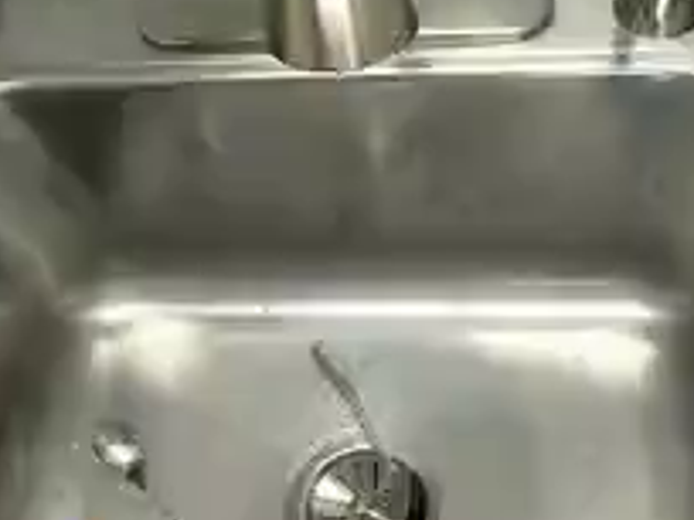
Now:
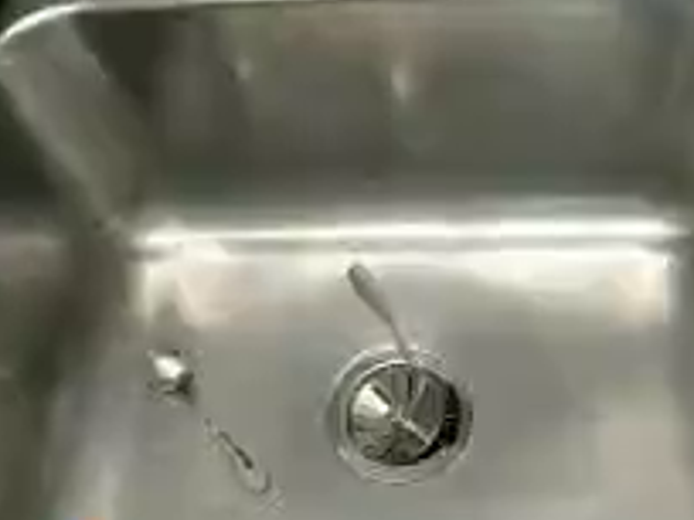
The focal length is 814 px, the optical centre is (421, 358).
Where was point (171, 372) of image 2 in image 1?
[122, 458]
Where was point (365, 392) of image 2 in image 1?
[327, 481]
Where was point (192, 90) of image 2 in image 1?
[145, 164]
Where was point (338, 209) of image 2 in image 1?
[302, 284]
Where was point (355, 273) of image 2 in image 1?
[319, 352]
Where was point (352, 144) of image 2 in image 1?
[316, 220]
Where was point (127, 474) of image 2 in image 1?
out of view
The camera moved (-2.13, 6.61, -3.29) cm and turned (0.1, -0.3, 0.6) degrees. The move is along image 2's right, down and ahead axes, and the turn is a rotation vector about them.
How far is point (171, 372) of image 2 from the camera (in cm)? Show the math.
In image 1: (122, 458)
Lens distortion: small
Without the rotation = (122, 458) rotated by (-0.1, 0.3, -0.6) degrees = (128, 462)
Disparity in y = 462 − 372 = 90 px
Pixels from centre = 462 − 358 = 104 px
Depth = (focal length × move down − pixels from centre × move ahead) ÷ disparity = (814 × 6.61 − 104 × (-3.29)) ÷ 90 = (5380.54 − (-342.16)) ÷ 90 = 5722.7 ÷ 90 = 63.6 cm
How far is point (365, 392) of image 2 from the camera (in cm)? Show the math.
In image 1: (327, 481)
Lens distortion: small
Without the rotation = (327, 481) rotated by (-0.1, 0.3, -0.6) degrees = (333, 483)
Disparity in y = 483 − 392 = 91 px
Pixels from centre = 483 − 358 = 125 px
Depth = (focal length × move down − pixels from centre × move ahead) ÷ disparity = (814 × 6.61 − 125 × (-3.29)) ÷ 91 = (5380.54 − (-411.25)) ÷ 91 = 5791.79 ÷ 91 = 63.6 cm
